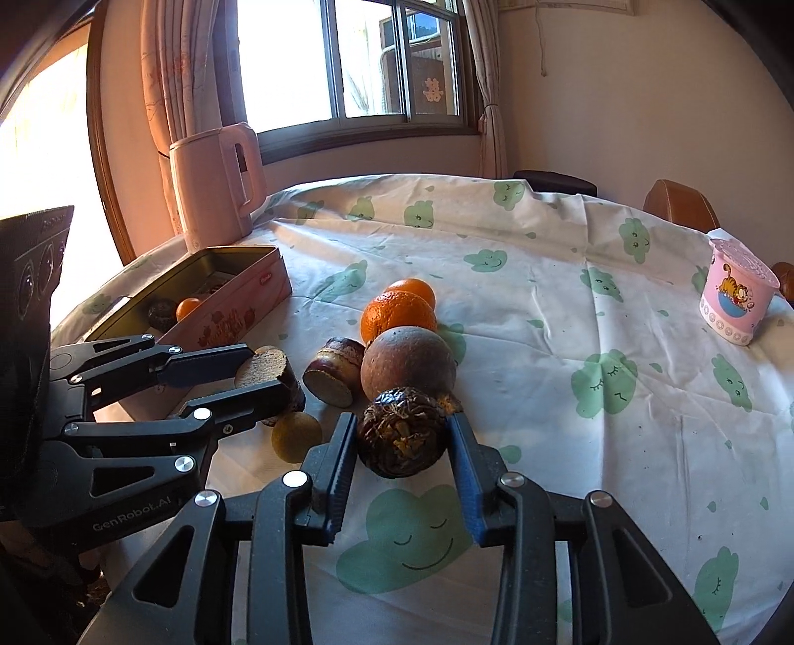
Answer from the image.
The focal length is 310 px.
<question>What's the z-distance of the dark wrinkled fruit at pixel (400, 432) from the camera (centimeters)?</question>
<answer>9.8 centimeters.</answer>
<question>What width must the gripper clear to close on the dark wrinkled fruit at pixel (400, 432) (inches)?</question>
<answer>1.2 inches.</answer>
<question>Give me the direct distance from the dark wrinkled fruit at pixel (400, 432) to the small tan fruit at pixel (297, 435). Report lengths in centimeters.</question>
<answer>6.5 centimeters.</answer>
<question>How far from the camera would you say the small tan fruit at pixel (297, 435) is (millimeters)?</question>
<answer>137 millimeters.</answer>
